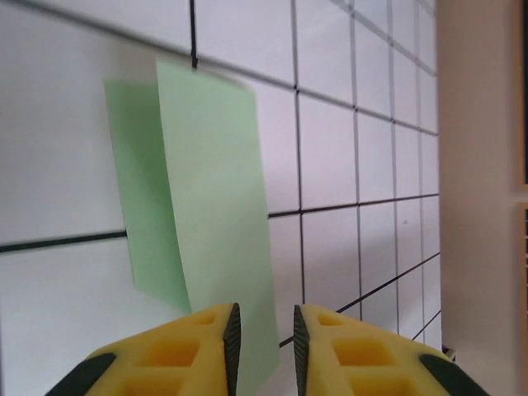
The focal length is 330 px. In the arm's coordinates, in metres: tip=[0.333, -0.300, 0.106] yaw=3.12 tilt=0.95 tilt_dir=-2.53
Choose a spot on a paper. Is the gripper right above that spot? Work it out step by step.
Paper: at (235, 186)
Spot straight below the gripper: (116, 274)
Gap right in the image ≈ 0.074 m
Gap up in the image ≈ 0.048 m
Image right, in the arm's axes = (cos(yaw), sin(yaw)) = (cos(3.12), sin(3.12)) = (-1.000, 0.022)
Image up, in the arm's axes = (-sin(yaw), cos(yaw)) = (-0.022, -1.000)
Move = gap right * image right + gap up * image up = 0.074 * (-1.000, 0.022) + 0.048 * (-0.022, -1.000) = (-0.075, -0.046) m
Goal = tip + move = (0.333, -0.300) + (-0.075, -0.046) = (0.258, -0.346) m
Length of the move = sqrt((-0.075)^2 + (-0.046)^2) = 0.088 m
Lined up (within 0.02 m)? 0.088 >= 0.02, so no
